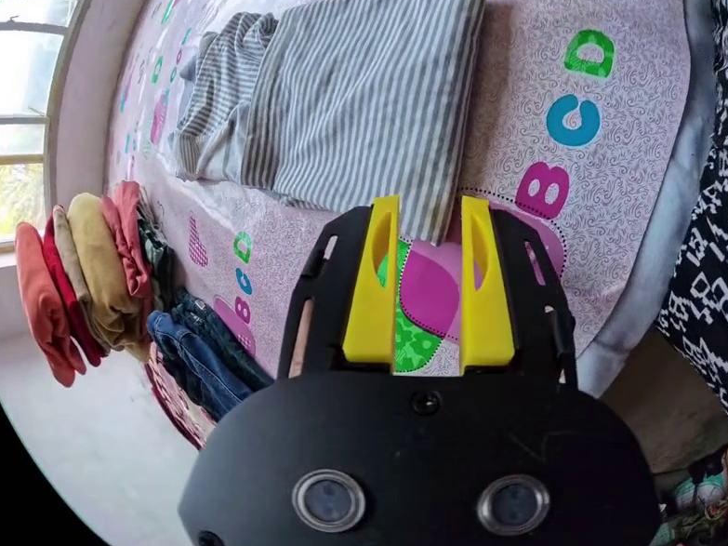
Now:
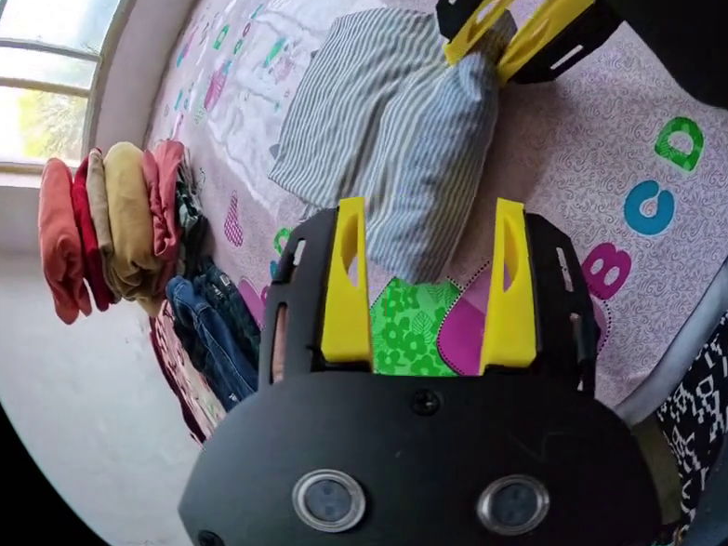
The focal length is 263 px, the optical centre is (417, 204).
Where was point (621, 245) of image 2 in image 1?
[553, 161]
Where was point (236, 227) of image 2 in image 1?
[199, 248]
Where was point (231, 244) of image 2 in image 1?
[199, 266]
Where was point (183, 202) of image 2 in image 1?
[147, 237]
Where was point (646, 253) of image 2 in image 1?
[582, 164]
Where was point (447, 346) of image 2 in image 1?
[411, 305]
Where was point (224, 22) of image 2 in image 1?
[158, 55]
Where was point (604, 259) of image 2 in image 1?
[540, 178]
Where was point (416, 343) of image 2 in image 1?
hidden
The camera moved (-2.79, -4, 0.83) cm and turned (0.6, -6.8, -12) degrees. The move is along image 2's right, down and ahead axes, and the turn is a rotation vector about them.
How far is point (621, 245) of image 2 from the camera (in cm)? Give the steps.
Match in image 1: (553, 161)
Lens distortion: too large to triangulate
Depth by eye: about 17.4 cm
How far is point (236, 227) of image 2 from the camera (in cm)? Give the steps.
Match in image 1: (199, 248)
Lens distortion: too large to triangulate
Depth by eye: about 43.7 cm
